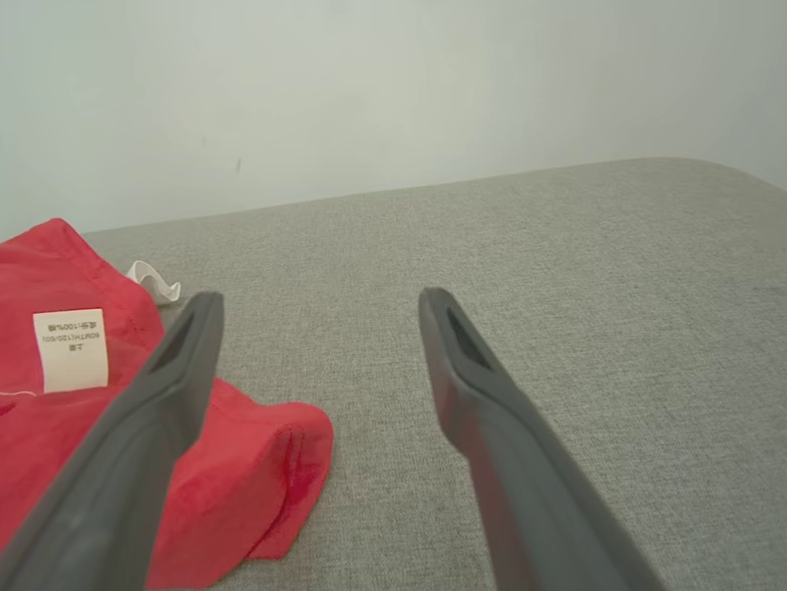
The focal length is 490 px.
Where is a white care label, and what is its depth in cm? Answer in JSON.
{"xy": [68, 330], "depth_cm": 19.6}
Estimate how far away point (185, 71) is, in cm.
55.4
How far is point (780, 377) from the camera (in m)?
0.208
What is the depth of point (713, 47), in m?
0.536
